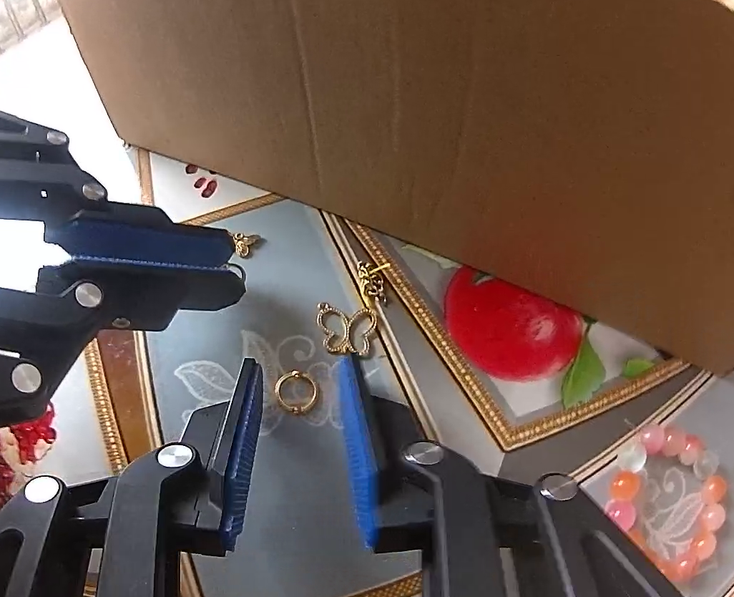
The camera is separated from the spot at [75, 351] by 8.9 cm.
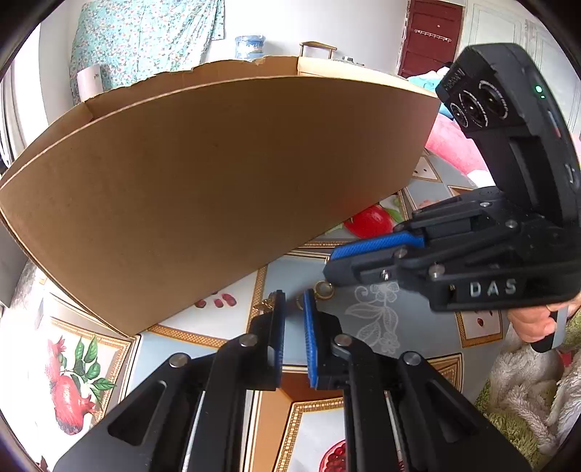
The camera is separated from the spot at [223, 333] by 11.4 cm.
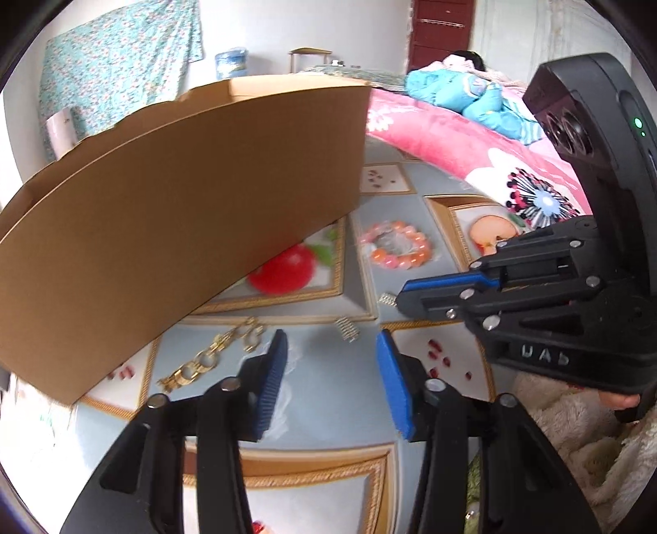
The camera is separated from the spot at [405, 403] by 7.2 cm.
